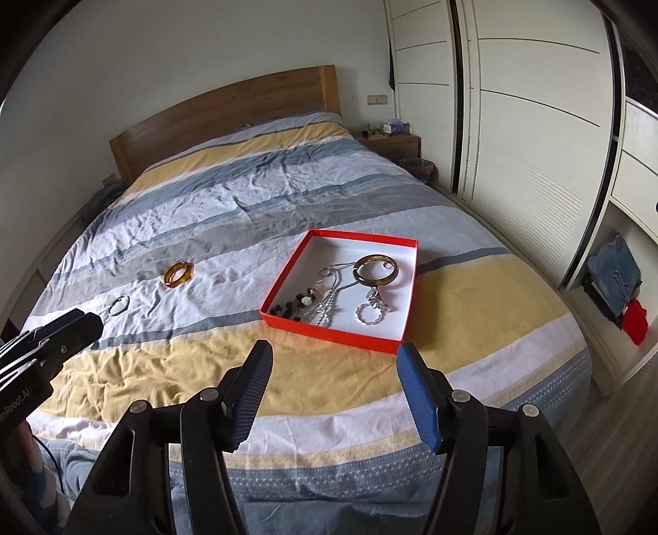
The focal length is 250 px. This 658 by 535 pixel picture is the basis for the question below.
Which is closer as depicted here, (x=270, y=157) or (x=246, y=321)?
(x=246, y=321)

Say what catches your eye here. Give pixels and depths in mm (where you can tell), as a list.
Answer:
- amber bangle [178, 274]
- silver watch [372, 308]: 379 mm
- brown bangle [376, 269]
- thin dark ring [119, 305]
- red box [283, 282]: 410 mm

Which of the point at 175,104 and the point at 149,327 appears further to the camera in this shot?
the point at 175,104

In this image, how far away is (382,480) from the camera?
20.1 cm

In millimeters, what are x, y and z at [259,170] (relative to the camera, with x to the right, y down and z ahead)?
(-319, -466, 975)

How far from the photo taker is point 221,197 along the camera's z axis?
2.676 feet

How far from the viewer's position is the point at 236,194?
0.809m

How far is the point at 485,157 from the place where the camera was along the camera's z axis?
1.048 meters

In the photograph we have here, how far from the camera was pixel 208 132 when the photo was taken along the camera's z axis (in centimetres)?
145.5

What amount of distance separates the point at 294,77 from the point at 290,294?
1.759 metres

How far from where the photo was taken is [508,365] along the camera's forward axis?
26.6 cm

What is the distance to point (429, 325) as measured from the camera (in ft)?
1.108

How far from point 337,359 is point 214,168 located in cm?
125.2

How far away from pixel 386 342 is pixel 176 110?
2.033 meters

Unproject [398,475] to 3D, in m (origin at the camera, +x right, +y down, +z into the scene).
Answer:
(0.067, 0.203, 0.202)

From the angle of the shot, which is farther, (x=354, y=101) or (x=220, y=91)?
(x=354, y=101)

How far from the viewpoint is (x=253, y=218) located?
2.092ft

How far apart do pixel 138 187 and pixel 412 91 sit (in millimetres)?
1984
